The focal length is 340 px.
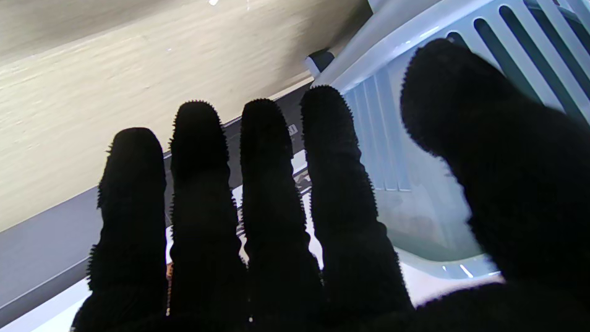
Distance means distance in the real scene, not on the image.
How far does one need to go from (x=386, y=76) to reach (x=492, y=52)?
0.063 m

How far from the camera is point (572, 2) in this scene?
22.8 centimetres

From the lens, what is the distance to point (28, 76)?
0.478 feet

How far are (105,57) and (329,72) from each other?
0.631 feet

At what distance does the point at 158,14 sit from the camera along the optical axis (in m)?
0.157

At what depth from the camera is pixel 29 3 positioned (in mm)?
107

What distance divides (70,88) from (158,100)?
9.4 cm

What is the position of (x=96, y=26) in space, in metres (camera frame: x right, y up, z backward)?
(-0.089, 0.062, -0.139)

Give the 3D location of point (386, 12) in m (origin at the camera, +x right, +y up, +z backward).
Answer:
(0.059, 0.101, -0.221)

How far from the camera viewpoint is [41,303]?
49.9cm

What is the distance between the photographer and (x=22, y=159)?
0.762ft

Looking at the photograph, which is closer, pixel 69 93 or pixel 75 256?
pixel 69 93

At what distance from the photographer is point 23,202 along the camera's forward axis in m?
0.345

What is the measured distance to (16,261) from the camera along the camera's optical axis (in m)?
0.495

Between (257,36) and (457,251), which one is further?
(257,36)

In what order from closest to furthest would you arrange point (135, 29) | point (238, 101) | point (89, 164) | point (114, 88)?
point (135, 29) → point (114, 88) → point (89, 164) → point (238, 101)

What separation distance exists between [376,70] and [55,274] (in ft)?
1.871

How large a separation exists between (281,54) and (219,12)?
14.9cm

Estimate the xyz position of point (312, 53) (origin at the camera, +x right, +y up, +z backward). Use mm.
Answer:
(20, 132, -392)

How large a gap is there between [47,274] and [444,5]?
629 mm

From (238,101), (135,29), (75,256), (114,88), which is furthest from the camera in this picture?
(75,256)

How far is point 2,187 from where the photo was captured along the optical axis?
265mm

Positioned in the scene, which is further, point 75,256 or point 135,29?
point 75,256
